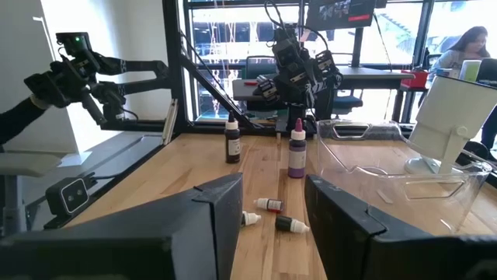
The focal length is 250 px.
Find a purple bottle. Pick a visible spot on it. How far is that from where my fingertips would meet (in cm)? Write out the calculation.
Where the fingertips would meet: pixel (277, 184), depth ~ 10.9 cm
Purple bottle: pixel (297, 141), depth ~ 49.7 cm
Forward = object depth - fingertip depth = 49.7 - 10.9 = 38.8 cm
Right of the fingertips ~ 7.7 cm
Down from the fingertips ~ -1.9 cm
Straight-line distance = sqrt(forward**2 + right**2 + down**2) = sqrt(38.8**2 + 7.7**2 + (-1.9)**2) = 39.6 cm
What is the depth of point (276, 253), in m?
0.33
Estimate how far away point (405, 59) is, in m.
3.67
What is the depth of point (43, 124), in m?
2.77
